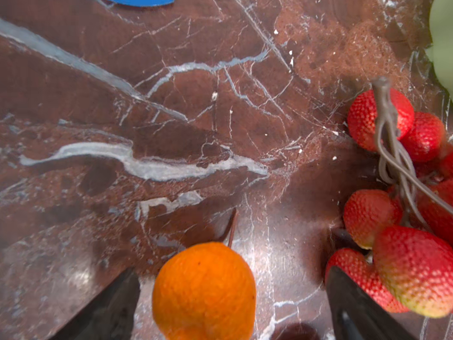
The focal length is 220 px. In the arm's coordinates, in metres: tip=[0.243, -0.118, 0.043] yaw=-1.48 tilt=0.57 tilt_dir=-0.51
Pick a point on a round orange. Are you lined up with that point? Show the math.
Round orange: at (205, 297)
Going straight down, the gripper lands at: (230, 281)
Offset right in the image ≈ -0.012 m
Offset up in the image ≈ -0.001 m
Image right, in the arm's axes = (cos(yaw), sin(yaw)) = (cos(-1.48), sin(-1.48)) = (0.091, -0.996)
Image up, in the arm's axes = (-sin(yaw), cos(yaw)) = (0.996, 0.091)
Move = offset right × image right + offset up × image up = -0.012 × (0.091, -0.996) + (-0.001) × (0.996, 0.091) = (-0.002, 0.012) m
New position = tip + move = (0.243, -0.118) + (-0.002, 0.012) = (0.241, -0.106) m
Length of the move = √((-0.002)² + 0.012²) = 0.012 m
Lined up (within 0.02 m)? 0.012 < 0.02, so yes
